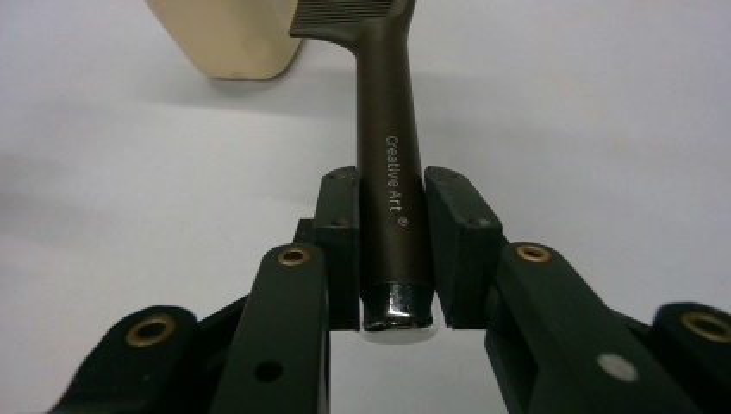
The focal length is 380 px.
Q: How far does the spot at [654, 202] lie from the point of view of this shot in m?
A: Looking through the camera, the spot at [654, 202] is about 0.186m away.
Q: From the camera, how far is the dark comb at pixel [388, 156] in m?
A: From where the picture was taken, the dark comb at pixel [388, 156] is about 0.094m away.
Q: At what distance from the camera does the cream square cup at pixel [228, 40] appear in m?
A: The distance between the camera and the cream square cup at pixel [228, 40] comes out to 0.250m.
